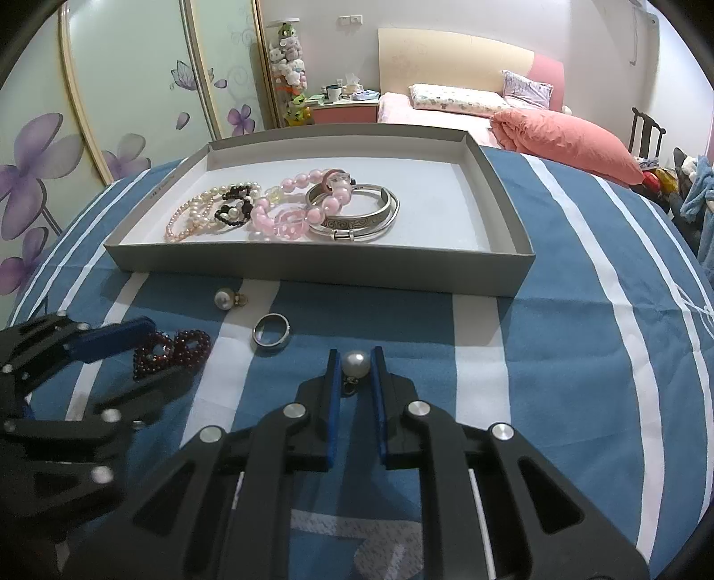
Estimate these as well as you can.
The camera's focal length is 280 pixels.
1. what's the gap in depth from the spot at (292, 129) to the spot at (235, 88)
(in centimeters) A rough figure will do. Return JSON.
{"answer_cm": 99}
2. Give the range difference of the spot at (430, 61) relative to the spot at (549, 274). (in centimeters) A rough figure will do. Return JSON.
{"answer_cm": 122}
3. Of the two, the spot at (368, 391) and the spot at (217, 109), which is closest to the camera? Return JSON.
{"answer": "spot at (368, 391)"}
4. please estimate depth for the spot at (234, 427)
(in centimeters) A rough figure will do. Return JSON.
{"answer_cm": 11}
